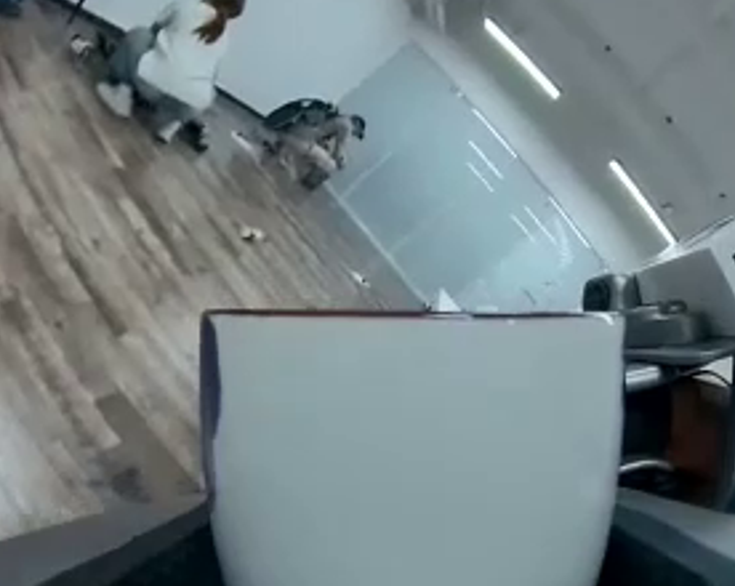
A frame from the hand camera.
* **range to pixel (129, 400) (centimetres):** 97
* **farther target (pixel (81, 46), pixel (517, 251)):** pixel (517, 251)
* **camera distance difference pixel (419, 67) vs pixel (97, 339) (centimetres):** 415
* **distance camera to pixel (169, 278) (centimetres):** 147
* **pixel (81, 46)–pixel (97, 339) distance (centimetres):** 204
